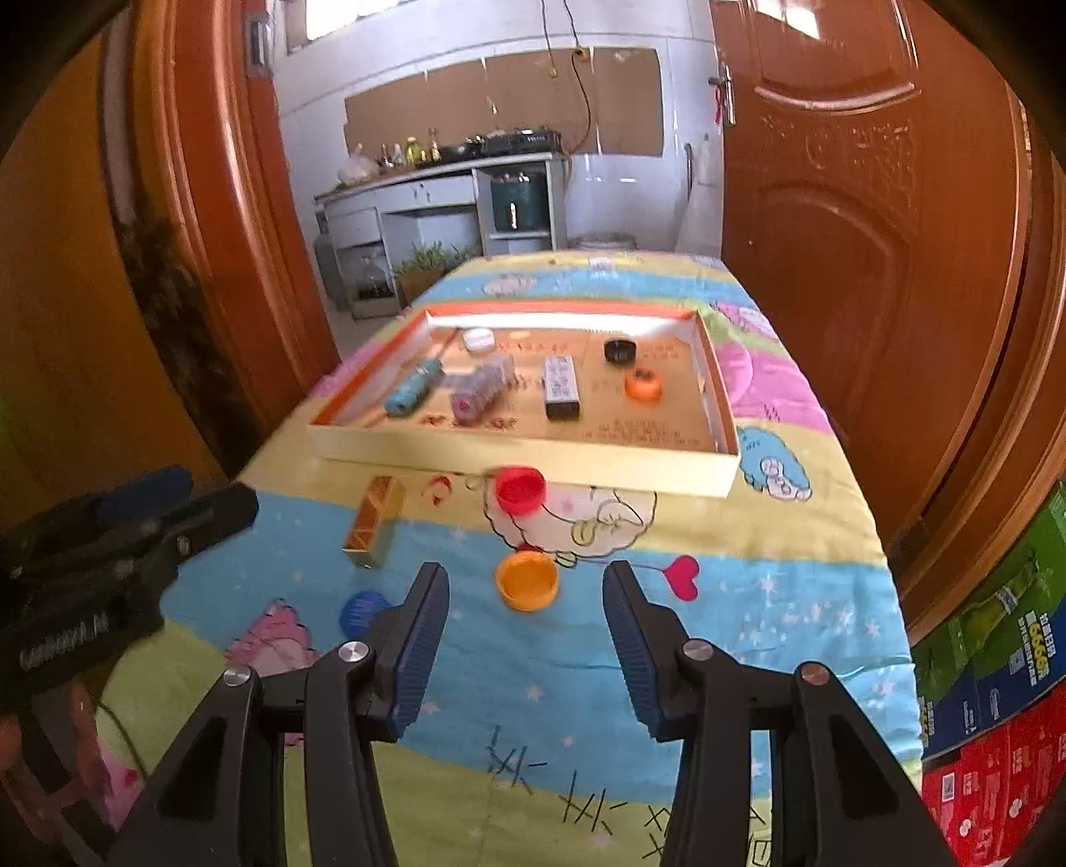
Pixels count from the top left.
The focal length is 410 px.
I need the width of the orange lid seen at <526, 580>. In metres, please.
0.03 m.

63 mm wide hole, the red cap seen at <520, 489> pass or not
Yes.

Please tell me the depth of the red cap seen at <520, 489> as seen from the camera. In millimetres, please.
247 mm.

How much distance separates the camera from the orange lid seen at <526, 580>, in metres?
0.20 m.

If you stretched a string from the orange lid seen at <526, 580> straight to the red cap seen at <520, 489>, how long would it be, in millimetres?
64 mm.

